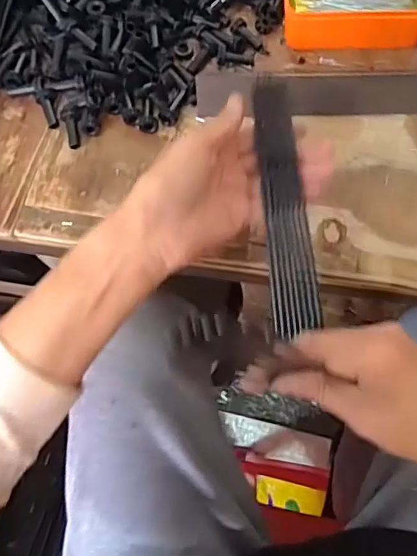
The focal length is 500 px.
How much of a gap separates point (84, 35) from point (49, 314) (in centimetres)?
30.9

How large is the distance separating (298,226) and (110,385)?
0.224 m

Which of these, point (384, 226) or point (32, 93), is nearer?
point (384, 226)

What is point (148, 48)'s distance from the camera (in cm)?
48.3

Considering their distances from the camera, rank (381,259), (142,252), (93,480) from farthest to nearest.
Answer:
1. (93,480)
2. (381,259)
3. (142,252)

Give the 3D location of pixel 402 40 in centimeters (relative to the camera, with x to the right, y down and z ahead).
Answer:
(19.4, -24.0, 46.0)

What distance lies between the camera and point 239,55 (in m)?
0.487

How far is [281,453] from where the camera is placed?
105.8 cm

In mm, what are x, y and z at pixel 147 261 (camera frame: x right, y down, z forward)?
(-35, -12, 319)

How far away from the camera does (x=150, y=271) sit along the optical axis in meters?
0.323

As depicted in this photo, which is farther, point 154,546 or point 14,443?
point 154,546

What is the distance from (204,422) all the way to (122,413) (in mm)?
104

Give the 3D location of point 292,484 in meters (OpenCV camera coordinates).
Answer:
(0.171, 0.397, 1.033)

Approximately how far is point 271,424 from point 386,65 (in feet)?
2.648

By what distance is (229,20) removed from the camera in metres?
0.499

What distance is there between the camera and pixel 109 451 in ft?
1.560

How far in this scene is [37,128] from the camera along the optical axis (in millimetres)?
500

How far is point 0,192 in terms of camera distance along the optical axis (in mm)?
484

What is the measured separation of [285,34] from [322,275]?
0.255 metres

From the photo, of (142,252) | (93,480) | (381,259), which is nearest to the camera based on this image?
(142,252)

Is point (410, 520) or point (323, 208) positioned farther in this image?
point (410, 520)

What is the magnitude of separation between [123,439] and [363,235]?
27.3 cm

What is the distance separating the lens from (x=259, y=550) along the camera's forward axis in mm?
495
